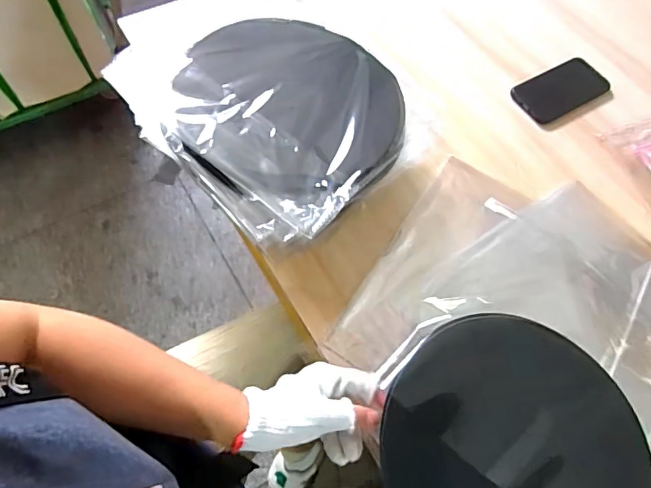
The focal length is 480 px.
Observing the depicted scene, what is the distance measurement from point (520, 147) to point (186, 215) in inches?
43.44

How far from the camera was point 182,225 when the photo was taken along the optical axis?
4.960 feet

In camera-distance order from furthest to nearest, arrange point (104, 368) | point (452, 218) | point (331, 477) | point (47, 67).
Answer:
point (47, 67)
point (331, 477)
point (452, 218)
point (104, 368)

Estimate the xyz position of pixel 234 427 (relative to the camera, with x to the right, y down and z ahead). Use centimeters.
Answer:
(-7.7, 15.5, 40.9)

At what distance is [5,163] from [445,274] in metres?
1.59

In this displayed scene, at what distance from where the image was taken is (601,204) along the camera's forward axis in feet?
2.14

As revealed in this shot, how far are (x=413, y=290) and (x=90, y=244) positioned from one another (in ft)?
3.78

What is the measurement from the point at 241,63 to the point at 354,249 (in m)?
0.25

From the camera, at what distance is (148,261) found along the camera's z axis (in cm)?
144.3

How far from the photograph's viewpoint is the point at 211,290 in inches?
54.75

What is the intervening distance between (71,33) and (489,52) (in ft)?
3.82

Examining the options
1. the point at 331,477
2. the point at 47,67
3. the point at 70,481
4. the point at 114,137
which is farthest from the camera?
the point at 114,137

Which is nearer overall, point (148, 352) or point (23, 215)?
point (148, 352)

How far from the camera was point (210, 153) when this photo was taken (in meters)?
0.47

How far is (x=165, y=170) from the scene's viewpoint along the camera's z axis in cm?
159.2

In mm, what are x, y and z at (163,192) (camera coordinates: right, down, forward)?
(-524, -165, 1564)

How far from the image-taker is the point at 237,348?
59.7 centimetres

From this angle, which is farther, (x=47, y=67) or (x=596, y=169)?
(x=47, y=67)

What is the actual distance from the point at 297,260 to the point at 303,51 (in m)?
0.24

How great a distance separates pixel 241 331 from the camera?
61.6 cm

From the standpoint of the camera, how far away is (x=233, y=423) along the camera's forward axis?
409mm

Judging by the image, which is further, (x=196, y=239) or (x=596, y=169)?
(x=196, y=239)

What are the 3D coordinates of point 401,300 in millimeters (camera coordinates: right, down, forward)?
(89, 66, 568)
